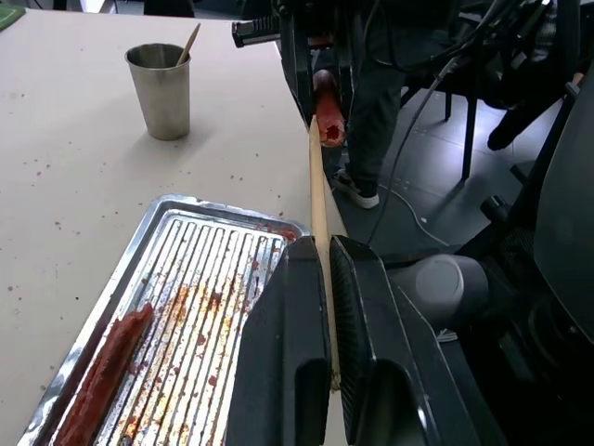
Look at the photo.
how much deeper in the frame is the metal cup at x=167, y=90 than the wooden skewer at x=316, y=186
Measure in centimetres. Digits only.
24.1

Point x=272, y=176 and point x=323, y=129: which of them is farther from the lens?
point x=272, y=176

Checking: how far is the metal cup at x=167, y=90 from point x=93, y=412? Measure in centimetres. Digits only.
29.2

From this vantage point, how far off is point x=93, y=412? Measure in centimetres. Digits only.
20.5

